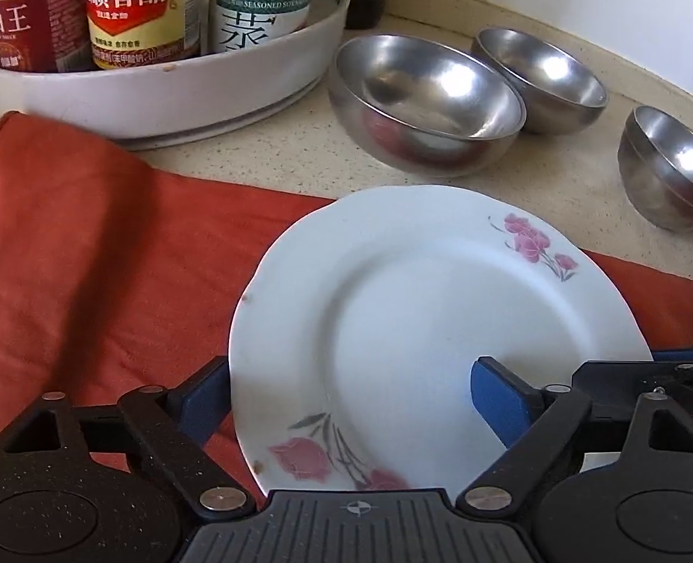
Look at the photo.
<question>Figure out whether the spot at column 30, row 137 or the spot at column 466, row 559 is nearer the camera.</question>
<answer>spot at column 466, row 559</answer>
<question>Is the orange cloth located at column 59, row 276 less than 0.2 m out from the lens? Return a boolean.</question>
<answer>True</answer>
<question>Which is at less depth: the spot at column 163, row 408 or the white plate located at column 419, row 312?</question>
<answer>spot at column 163, row 408</answer>
<question>distance camera the spot at column 428, row 446
Give it in m.</question>
<answer>0.134</answer>
<question>Range to the spot at column 137, row 148 (m)?</question>
<answer>0.220</answer>
<question>What's the camera's distance to the spot at column 133, row 141 (m)?</question>
<answer>0.214</answer>
